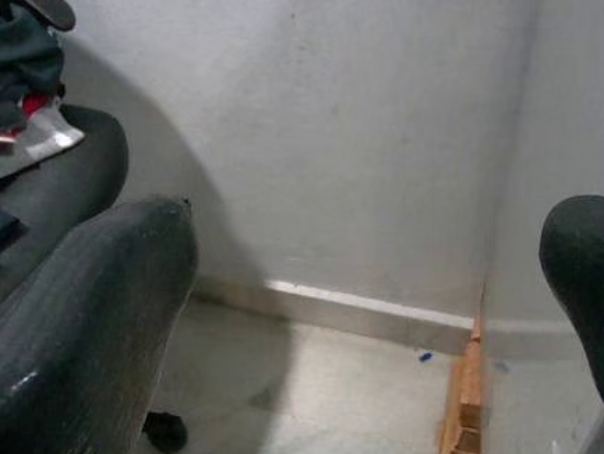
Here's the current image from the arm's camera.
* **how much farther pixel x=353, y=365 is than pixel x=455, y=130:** 27.4 centimetres
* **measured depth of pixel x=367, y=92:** 68.2 centimetres
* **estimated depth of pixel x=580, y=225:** 8.8 centimetres
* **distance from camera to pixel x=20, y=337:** 6.2 centimetres
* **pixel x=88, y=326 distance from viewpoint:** 6.7 centimetres
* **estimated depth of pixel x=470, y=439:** 73.0 centimetres
